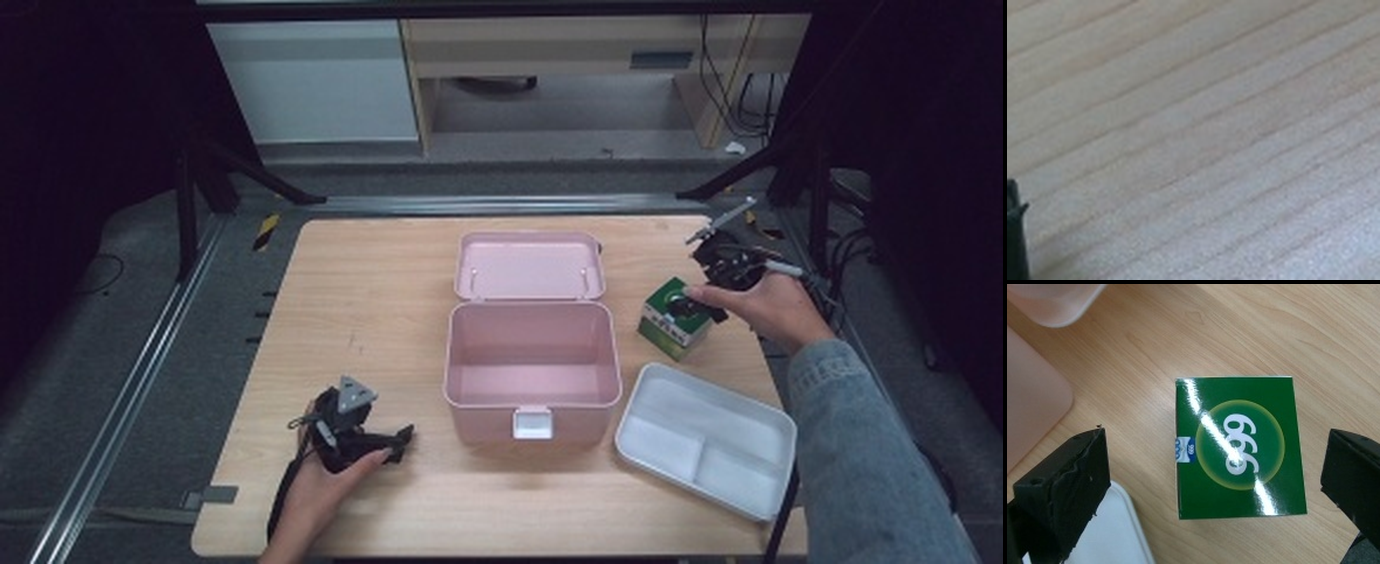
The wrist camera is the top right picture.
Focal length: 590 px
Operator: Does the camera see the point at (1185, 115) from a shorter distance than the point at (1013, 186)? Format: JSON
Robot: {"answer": false}
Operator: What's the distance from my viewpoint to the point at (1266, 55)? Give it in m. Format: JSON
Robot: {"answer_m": 0.13}
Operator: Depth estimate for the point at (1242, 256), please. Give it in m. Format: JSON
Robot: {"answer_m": 0.11}
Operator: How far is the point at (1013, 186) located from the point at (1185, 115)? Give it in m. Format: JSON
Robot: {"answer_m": 0.04}
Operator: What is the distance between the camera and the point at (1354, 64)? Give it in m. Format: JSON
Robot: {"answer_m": 0.12}
